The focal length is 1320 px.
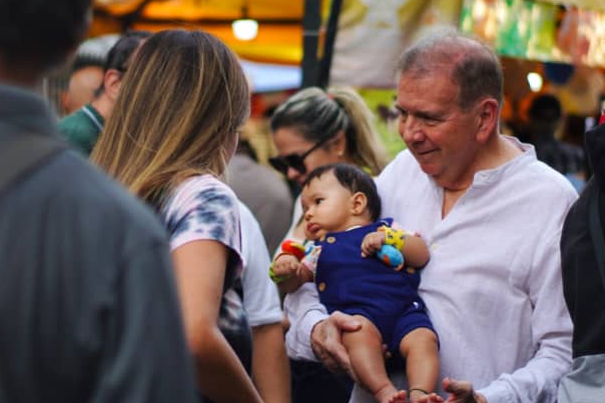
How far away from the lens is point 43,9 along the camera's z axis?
1.83 meters

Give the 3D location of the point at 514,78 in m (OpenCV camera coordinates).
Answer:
(1.93, -1.12, 12.07)

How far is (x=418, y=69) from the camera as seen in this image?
3.92 metres

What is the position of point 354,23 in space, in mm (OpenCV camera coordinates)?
(268, -927, 6880)

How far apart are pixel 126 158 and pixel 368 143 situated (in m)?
3.00

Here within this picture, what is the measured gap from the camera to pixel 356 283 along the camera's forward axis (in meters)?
4.03

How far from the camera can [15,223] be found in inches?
68.4

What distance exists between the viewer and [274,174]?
6507 mm

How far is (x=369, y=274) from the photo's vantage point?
402 cm

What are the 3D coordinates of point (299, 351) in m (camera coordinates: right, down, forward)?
(-0.01, 0.49, 4.30)

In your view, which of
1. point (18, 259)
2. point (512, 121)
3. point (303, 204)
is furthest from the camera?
point (512, 121)

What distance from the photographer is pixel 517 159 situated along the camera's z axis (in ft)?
13.0

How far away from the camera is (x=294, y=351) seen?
4.31 metres

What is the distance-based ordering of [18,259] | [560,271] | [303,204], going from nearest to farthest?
[18,259] → [560,271] → [303,204]

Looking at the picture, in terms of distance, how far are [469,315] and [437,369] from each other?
0.20m

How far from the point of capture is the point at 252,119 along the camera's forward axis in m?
13.8

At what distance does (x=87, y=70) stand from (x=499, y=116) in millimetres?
3909

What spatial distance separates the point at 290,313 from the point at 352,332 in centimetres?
47

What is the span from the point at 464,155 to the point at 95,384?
2330 millimetres

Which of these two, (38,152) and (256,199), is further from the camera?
(256,199)

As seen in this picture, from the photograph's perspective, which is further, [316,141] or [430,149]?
[316,141]

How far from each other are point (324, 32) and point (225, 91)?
3678mm
